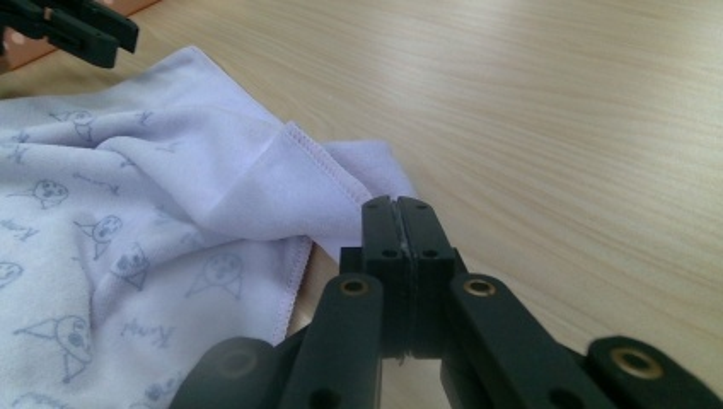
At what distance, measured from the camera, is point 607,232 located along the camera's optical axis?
172 millimetres

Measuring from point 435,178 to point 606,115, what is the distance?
113 millimetres

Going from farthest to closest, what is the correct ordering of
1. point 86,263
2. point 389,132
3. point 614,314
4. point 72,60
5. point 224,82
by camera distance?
point 72,60, point 224,82, point 389,132, point 86,263, point 614,314

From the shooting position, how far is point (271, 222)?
0.165m

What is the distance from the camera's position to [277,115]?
0.259m

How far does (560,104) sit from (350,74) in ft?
0.477

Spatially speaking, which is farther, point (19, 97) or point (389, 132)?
point (19, 97)

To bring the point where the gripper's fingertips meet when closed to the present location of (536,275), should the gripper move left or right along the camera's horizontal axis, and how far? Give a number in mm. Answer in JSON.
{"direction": "right", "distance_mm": 69}

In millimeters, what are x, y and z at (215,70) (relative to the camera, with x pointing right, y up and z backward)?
(-119, 109, -303)

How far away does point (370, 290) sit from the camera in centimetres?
7.0

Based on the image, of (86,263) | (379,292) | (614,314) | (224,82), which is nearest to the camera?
(379,292)

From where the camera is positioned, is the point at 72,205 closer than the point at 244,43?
Yes

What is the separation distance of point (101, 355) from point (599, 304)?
211 mm

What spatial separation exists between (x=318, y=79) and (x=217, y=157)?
119 millimetres

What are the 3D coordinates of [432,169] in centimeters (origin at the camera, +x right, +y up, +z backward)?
(4.0, 1.9, -21.0)

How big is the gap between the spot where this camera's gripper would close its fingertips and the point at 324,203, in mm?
55

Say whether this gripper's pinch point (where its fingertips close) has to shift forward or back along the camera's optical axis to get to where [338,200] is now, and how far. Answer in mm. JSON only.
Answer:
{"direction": "forward", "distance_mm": 48}

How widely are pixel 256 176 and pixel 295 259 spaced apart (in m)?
0.043

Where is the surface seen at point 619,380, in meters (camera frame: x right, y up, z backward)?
(0.035, -0.024, -0.049)

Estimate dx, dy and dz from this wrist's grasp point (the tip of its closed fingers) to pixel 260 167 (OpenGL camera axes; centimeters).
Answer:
(-5.5, 2.3, -5.9)

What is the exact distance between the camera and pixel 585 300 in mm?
154

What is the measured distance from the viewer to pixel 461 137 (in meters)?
0.223

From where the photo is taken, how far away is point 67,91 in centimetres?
31.9

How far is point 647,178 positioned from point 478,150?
0.277 ft

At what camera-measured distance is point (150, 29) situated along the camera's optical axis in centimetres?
37.5

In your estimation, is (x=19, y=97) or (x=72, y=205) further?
(x=19, y=97)

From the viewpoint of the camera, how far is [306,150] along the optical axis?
0.172 metres
